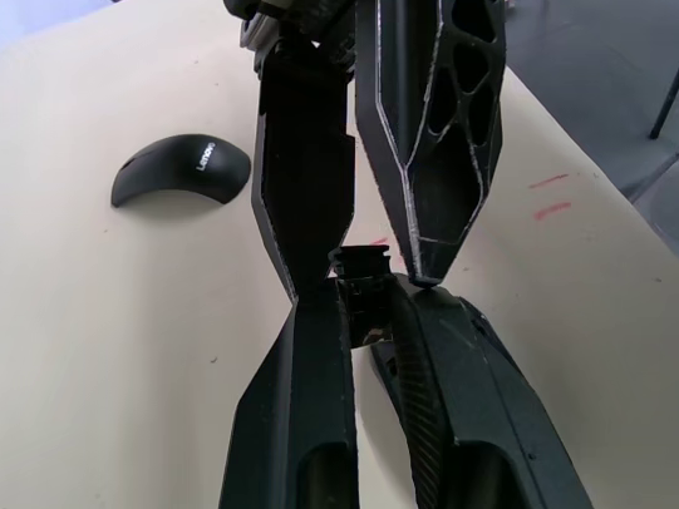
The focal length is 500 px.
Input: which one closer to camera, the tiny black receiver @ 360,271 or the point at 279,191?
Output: The tiny black receiver @ 360,271.
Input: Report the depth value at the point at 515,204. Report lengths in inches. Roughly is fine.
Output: Approximately 11 in.
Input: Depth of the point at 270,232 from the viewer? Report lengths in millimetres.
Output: Approximately 130 mm.
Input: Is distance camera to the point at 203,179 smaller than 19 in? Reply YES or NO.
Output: YES.
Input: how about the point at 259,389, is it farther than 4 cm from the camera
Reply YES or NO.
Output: YES.
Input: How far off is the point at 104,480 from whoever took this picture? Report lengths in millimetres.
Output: Approximately 249 mm.
